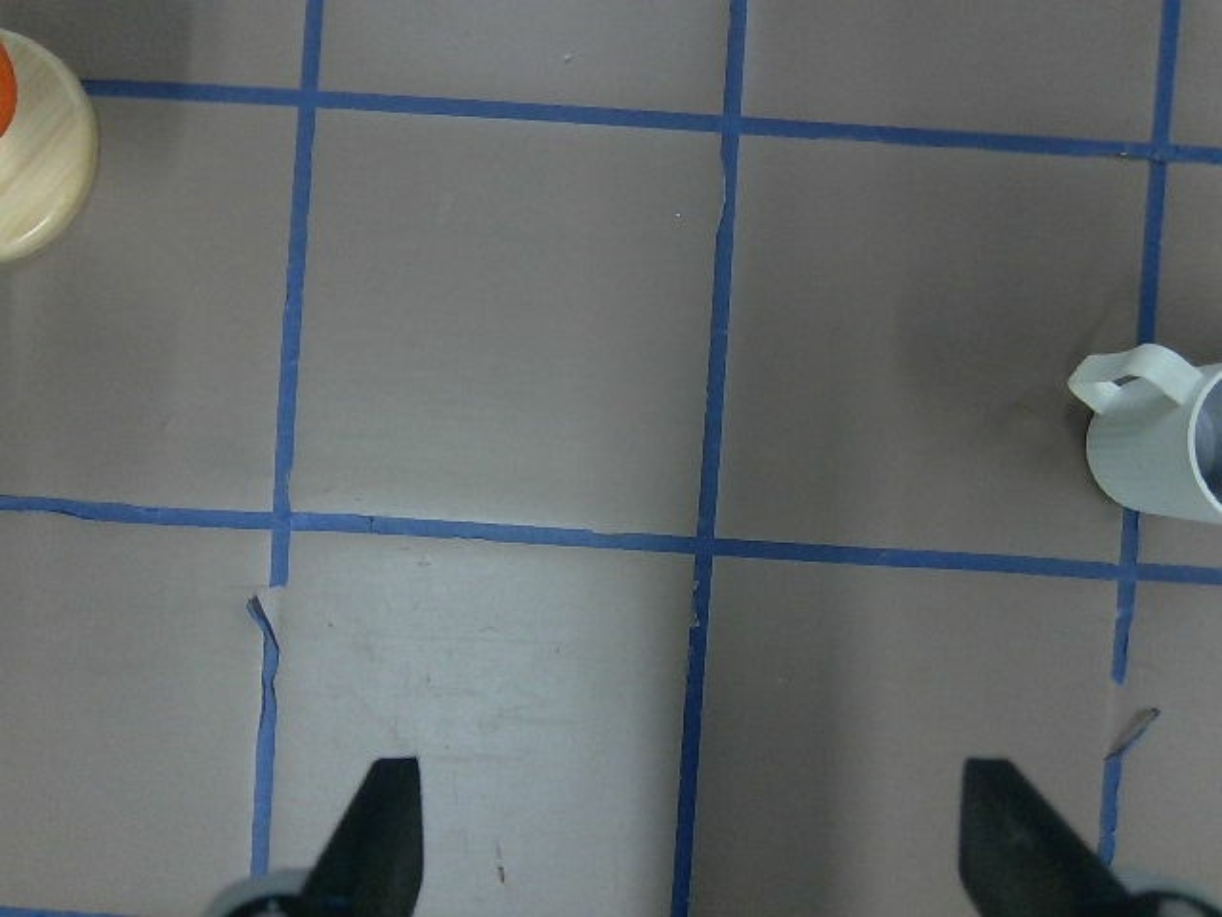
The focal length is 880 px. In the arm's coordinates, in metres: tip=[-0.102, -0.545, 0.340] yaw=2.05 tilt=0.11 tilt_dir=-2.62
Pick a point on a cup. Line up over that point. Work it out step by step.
Cup: at (1156, 425)
Going straight down, the gripper lands at: (642, 563)
Error right in the image: about 0.248 m
Error up in the image: about 0.073 m
Image right, in the arm's axes = (cos(yaw), sin(yaw)) = (cos(2.05), sin(2.05)) = (-0.461, 0.887)
Image up, in the arm's axes = (-sin(yaw), cos(yaw)) = (-0.887, -0.461)
Move = error right * image right + error up * image up = 0.248 * (-0.461, 0.887) + 0.073 * (-0.887, -0.461) = (-0.179, 0.186) m
Target = tip + move = (-0.102, -0.545) + (-0.179, 0.186) = (-0.281, -0.359) m
Distance to move = sqrt((-0.179)^2 + 0.186^2) = 0.258 m
Lined up before the move (within 0.02 m)? 0.258 >= 0.02, so no
